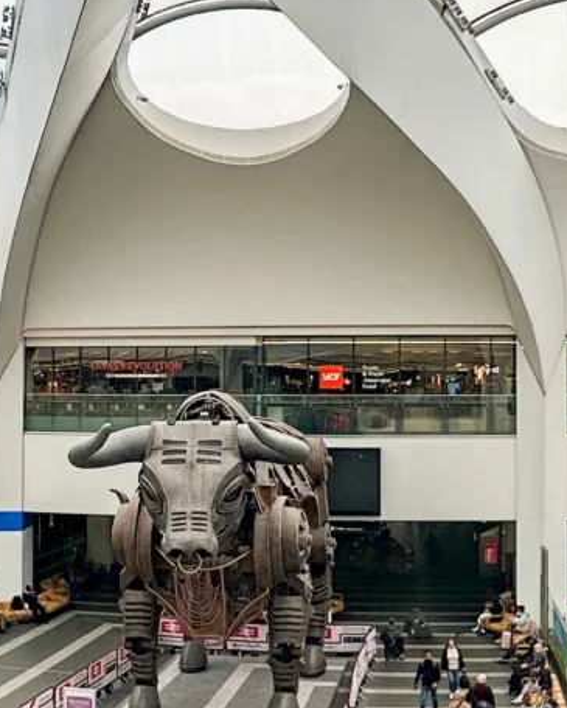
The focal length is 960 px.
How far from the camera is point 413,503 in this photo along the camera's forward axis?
2289 centimetres

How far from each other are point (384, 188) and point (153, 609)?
41.2 ft

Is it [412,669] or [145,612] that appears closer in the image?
[145,612]

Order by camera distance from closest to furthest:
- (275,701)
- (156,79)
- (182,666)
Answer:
1. (275,701)
2. (182,666)
3. (156,79)

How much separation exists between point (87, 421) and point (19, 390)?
1.93 m

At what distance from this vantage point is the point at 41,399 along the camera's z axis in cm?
2528

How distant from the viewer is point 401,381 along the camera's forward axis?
24.5m

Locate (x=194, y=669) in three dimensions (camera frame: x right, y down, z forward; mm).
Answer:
(-1717, 6135, 18516)

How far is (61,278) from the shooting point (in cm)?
2516

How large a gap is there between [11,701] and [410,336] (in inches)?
500

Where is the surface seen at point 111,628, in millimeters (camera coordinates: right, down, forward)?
(-4167, 6652, 23351)

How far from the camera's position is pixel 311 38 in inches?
582

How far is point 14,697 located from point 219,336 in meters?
10.5

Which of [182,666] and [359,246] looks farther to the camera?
[359,246]

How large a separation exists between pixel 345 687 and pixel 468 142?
10.4 meters

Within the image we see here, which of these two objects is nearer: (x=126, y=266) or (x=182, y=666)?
(x=182, y=666)

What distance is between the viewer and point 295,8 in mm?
14159

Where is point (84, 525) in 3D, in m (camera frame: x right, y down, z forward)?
(-5.91, 5.14, 28.99)

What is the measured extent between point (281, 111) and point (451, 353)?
8.08 m

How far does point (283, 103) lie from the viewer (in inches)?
1035

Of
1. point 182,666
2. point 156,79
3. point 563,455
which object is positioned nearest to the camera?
point 182,666

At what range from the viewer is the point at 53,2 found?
1675 centimetres

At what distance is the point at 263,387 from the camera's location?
80.9 ft
